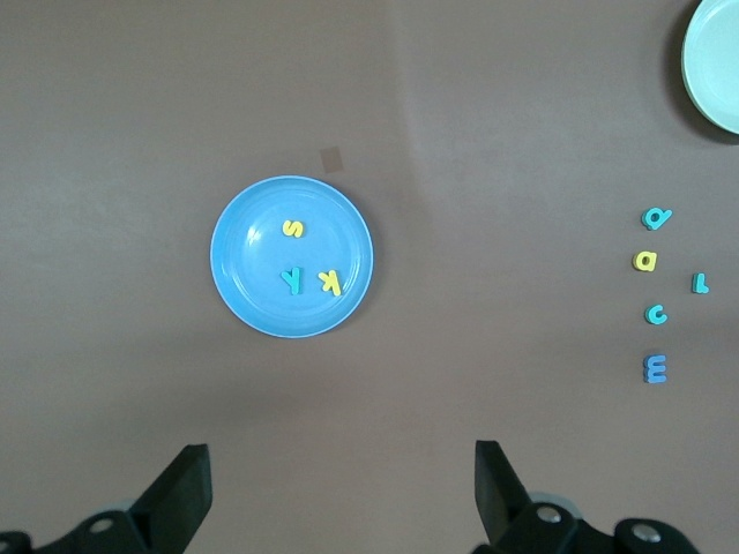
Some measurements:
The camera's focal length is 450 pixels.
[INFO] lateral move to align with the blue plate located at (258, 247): Left 135 mm.
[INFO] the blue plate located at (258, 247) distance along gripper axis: 404 mm.
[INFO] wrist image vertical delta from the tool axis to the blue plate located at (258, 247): Up 70 mm.
